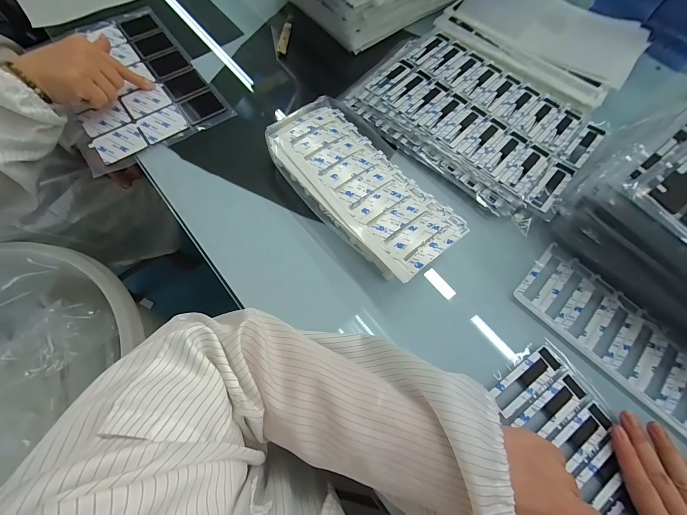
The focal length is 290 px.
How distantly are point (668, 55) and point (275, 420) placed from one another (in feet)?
2.773

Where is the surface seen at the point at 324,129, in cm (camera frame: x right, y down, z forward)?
(-2.4, -16.5, 37.4)

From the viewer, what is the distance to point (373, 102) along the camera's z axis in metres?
0.411

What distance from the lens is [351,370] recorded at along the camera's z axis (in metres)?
0.243

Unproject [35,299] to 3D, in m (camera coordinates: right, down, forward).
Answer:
(-0.615, 0.083, 0.581)

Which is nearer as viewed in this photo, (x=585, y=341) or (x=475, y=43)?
(x=585, y=341)

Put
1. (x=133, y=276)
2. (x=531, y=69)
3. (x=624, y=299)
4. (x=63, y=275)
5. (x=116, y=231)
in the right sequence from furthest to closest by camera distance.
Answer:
(x=133, y=276), (x=116, y=231), (x=63, y=275), (x=531, y=69), (x=624, y=299)

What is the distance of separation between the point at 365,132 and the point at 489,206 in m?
0.185

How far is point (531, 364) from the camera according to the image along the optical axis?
0.304 m

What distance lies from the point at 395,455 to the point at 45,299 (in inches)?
28.34

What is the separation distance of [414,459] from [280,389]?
0.111 meters

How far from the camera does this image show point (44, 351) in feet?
1.686

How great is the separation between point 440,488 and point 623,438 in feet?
0.655

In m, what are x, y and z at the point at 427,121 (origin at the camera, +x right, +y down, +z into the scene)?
(0.116, -0.187, 0.399)

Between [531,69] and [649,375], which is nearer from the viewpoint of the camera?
[649,375]

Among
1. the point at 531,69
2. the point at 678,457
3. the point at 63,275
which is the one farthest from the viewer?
the point at 63,275

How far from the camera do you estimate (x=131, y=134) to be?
15.31 inches

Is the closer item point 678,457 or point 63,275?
point 678,457

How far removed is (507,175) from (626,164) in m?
0.109

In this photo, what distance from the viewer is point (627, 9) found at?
50.7 centimetres

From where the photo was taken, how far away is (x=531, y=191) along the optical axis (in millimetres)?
362

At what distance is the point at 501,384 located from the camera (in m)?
0.296

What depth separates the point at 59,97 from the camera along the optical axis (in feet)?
1.155
